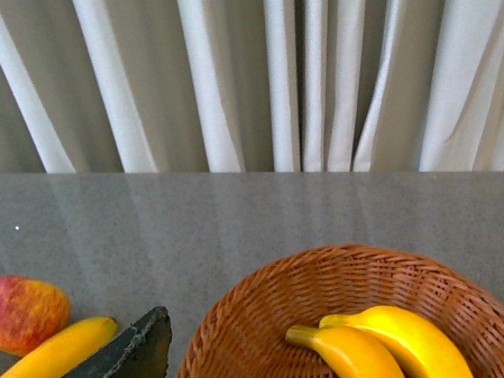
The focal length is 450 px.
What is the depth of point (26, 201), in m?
0.607
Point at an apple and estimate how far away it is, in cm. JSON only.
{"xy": [20, 311], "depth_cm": 35.6}
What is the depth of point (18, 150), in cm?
68.4
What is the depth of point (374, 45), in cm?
56.1
